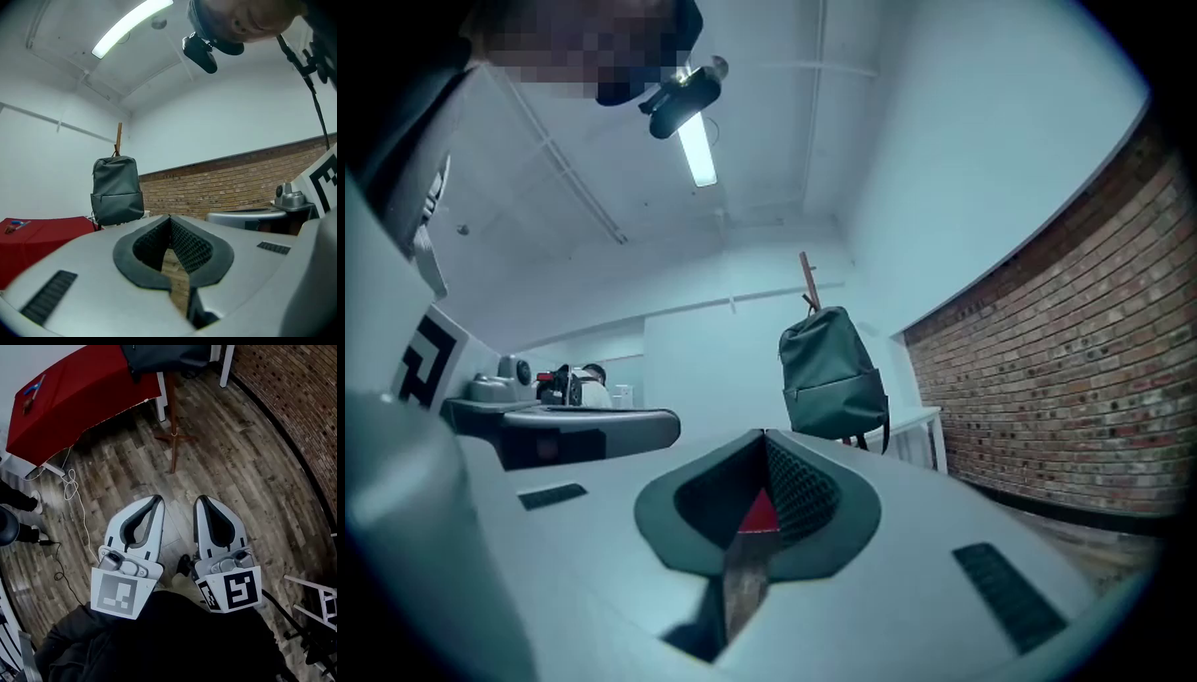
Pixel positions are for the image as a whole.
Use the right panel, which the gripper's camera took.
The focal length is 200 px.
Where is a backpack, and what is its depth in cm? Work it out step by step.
Location: (833, 375)
Edges: (784, 390), (873, 363)
Apparent span = √((873 - 784)² + (390 - 363)²) = 93 px
Real span ≈ 29.3 cm
Depth = focal length · real span / apparent span = 200 · 29.3 / 93 = 63.0 cm
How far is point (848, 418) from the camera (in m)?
0.51
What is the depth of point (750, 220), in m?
2.14
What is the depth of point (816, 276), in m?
1.95
